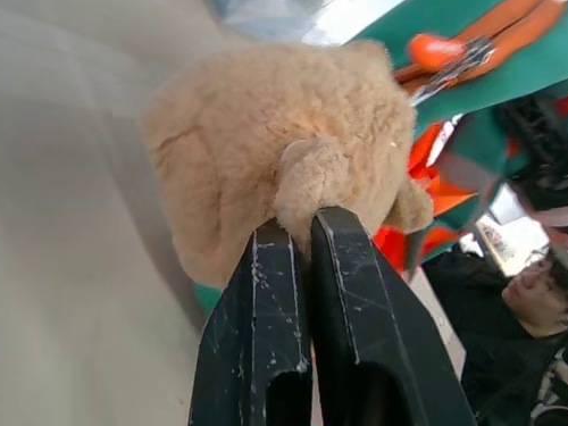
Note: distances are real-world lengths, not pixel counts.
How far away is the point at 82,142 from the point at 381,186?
179mm

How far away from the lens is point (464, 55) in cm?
16.3

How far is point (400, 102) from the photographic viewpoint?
138 mm

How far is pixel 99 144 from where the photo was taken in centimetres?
24.6

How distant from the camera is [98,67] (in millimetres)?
279

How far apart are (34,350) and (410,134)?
0.154 meters

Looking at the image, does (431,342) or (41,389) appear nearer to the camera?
(431,342)

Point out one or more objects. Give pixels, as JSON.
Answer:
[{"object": "person", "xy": [525, 290]}]

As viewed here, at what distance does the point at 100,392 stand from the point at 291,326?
0.148m

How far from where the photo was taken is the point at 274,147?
109mm

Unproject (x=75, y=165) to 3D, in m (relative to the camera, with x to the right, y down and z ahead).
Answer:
(-0.107, -0.025, 0.224)

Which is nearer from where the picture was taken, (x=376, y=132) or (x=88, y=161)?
(x=376, y=132)

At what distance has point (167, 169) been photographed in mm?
119

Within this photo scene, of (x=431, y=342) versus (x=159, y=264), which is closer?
(x=431, y=342)

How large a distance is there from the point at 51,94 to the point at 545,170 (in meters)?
0.289

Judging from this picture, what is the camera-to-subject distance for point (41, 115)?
220 millimetres

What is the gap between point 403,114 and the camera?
13.8cm

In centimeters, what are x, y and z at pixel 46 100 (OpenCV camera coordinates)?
(-12.6, -6.0, 22.8)
